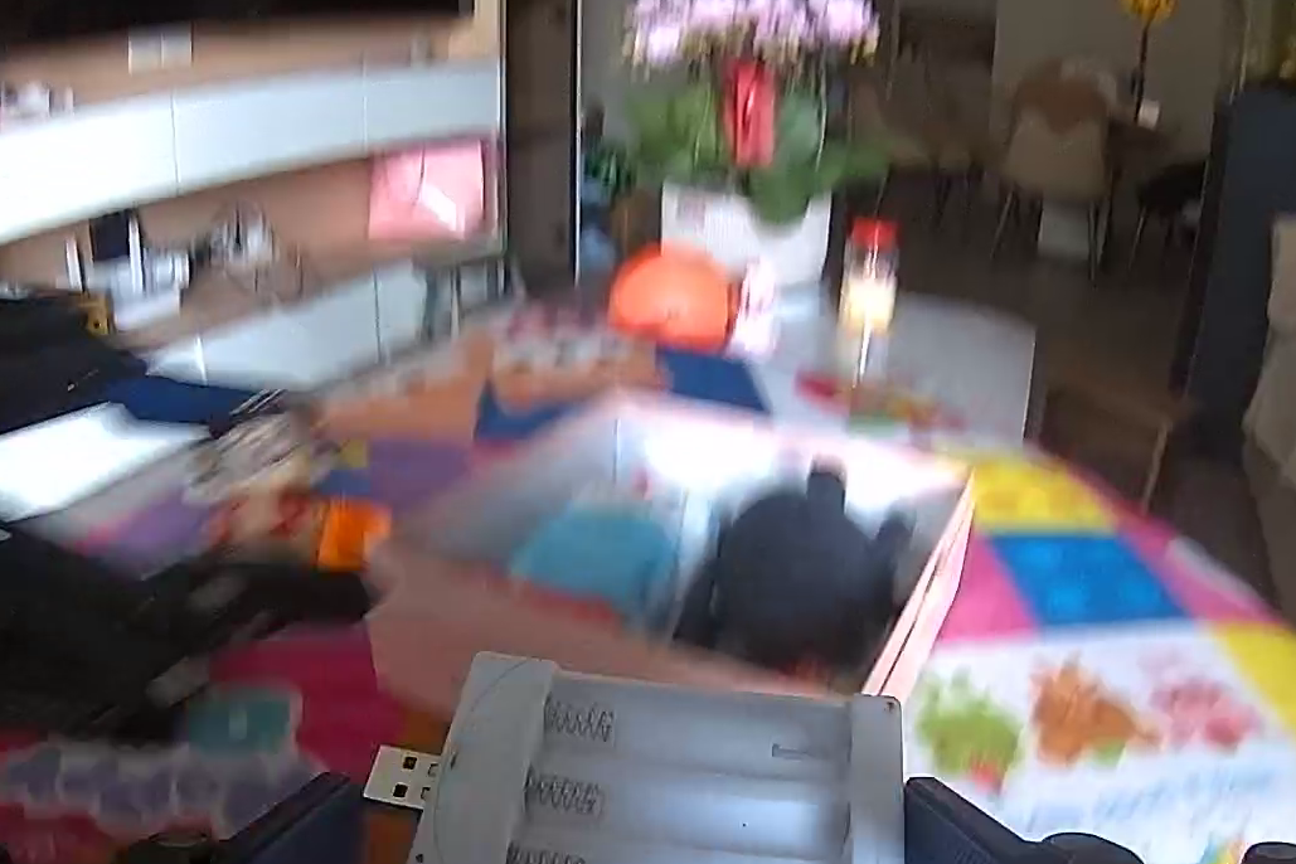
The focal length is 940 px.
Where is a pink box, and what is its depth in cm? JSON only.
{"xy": [488, 610], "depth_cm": 33.5}
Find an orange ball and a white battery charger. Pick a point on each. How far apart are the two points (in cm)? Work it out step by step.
Orange ball: at (670, 295), depth ≈ 103.9 cm
White battery charger: at (676, 824), depth ≈ 11.7 cm
Difference across the image ≈ 34.2 cm
Depth difference = 103.9 - 11.7 = 92.2 cm
Total distance = sqrt(difference across the image^2 + depth difference^2) = sqrt(34.2^2 + 92.2^2) = 98.3 cm
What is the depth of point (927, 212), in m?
4.099
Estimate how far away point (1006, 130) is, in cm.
340.2
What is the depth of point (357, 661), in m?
0.403
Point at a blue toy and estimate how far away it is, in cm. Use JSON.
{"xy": [601, 559], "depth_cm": 39.9}
